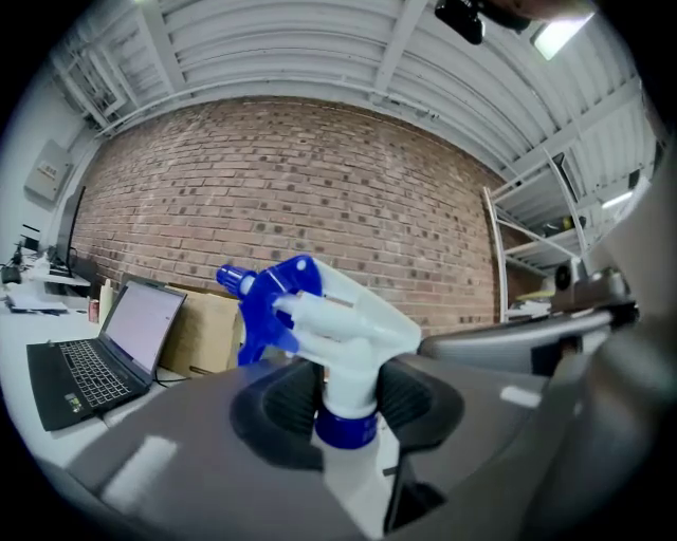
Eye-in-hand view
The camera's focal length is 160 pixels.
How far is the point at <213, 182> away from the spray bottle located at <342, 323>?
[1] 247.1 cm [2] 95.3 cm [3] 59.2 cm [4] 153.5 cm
2

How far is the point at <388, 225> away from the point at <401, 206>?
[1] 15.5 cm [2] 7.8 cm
1

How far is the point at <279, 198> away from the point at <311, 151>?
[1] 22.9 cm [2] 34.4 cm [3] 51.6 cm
2

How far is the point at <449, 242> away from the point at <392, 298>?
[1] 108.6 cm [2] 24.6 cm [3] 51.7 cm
3

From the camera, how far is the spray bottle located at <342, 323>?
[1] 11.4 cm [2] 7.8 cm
2

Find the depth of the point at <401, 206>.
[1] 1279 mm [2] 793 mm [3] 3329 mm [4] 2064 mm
2

